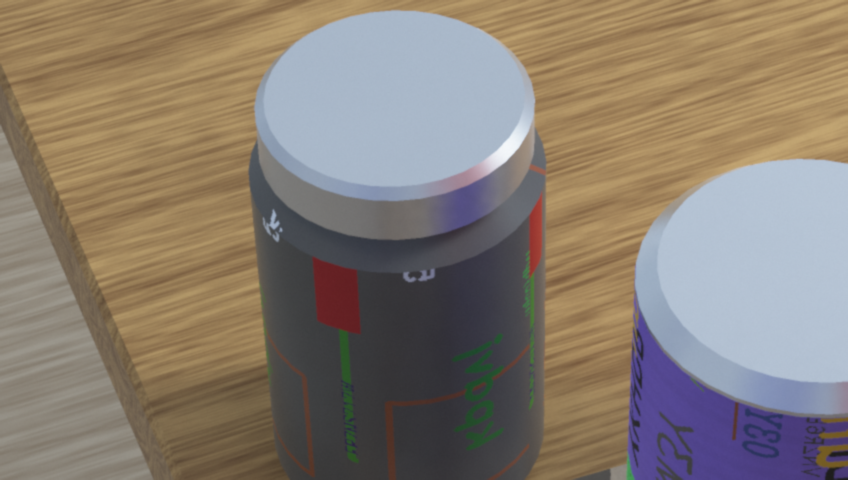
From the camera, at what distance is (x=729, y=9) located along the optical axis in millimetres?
752

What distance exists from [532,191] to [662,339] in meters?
0.077

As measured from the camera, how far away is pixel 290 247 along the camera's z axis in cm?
56.8

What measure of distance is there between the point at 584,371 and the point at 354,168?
12.8 cm

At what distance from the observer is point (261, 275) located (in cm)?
59.2

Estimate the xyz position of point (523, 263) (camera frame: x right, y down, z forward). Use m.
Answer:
(0.021, 0.005, 0.578)

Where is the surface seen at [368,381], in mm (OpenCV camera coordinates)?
(-12, 30, 585)

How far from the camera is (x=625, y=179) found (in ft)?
2.317

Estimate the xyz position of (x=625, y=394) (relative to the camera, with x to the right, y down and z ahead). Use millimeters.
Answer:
(48, 37, 655)

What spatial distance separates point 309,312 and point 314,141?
0.040 metres

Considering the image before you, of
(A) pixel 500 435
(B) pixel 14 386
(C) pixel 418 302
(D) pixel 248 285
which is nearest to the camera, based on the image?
(C) pixel 418 302

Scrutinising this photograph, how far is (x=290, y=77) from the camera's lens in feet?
1.879

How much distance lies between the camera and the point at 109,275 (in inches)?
27.04

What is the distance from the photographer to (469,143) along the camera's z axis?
1.829ft

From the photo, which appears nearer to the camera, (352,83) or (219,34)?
(352,83)

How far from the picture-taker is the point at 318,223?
560 millimetres

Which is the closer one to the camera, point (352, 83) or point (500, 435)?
point (352, 83)

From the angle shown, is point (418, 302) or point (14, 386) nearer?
point (418, 302)

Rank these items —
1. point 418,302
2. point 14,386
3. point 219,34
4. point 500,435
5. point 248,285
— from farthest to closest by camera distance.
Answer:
1. point 14,386
2. point 219,34
3. point 248,285
4. point 500,435
5. point 418,302

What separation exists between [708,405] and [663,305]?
0.020 meters

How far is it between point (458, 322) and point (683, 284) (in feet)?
0.250

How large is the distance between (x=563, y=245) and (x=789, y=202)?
6.65 inches

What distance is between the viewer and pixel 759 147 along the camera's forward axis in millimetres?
713
